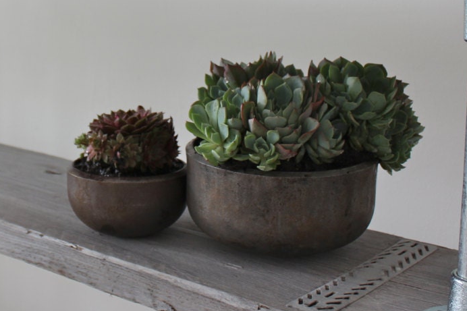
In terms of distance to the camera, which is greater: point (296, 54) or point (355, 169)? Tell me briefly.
Looks like point (296, 54).
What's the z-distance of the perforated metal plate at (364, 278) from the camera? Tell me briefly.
That's 109.8 cm.
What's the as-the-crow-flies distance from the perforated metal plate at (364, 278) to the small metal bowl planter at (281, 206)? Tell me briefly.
~10.0 cm
